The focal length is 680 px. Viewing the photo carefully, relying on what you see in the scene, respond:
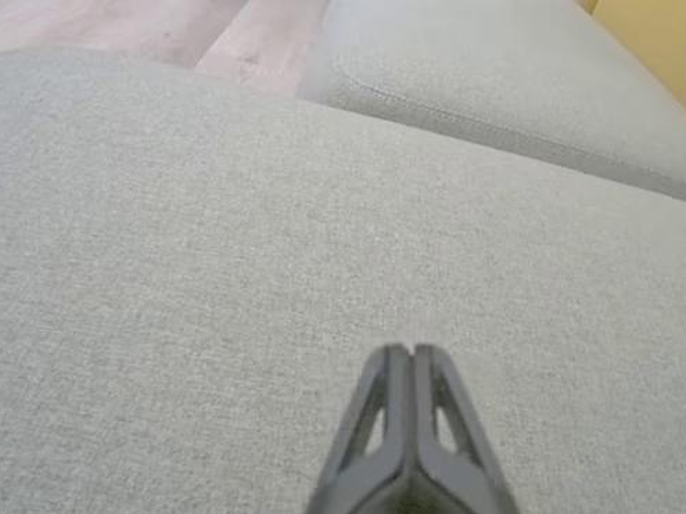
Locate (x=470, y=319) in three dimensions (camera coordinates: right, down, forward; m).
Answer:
(0.062, 0.030, 0.325)

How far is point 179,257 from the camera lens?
31.9 centimetres

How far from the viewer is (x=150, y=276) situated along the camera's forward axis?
304mm

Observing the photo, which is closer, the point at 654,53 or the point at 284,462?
the point at 284,462

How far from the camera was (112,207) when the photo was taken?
1.122ft

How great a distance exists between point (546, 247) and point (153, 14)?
1.58 m

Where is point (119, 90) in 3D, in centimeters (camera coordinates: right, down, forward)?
(-14.9, -11.1, 46.8)

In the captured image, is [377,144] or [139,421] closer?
[139,421]

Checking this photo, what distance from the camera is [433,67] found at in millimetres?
769

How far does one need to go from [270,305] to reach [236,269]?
0.093 ft

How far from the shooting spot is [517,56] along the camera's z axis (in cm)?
85.0

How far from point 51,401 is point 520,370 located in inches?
7.57

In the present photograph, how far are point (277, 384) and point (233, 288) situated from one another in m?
0.06

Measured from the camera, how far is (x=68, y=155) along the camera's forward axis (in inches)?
14.84

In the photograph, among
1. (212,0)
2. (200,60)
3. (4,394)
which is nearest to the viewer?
(4,394)

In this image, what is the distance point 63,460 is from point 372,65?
608 millimetres

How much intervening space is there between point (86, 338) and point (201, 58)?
139.5 centimetres

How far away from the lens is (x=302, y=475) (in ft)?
0.79

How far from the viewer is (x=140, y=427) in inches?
9.63

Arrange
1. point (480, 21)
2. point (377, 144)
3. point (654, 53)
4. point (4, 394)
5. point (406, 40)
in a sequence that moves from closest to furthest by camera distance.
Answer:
point (4, 394) → point (377, 144) → point (406, 40) → point (480, 21) → point (654, 53)

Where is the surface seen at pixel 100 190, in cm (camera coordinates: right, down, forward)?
(-12.2, -3.3, 35.4)

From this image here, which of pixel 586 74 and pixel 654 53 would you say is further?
pixel 654 53

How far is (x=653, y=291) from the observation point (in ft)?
1.26
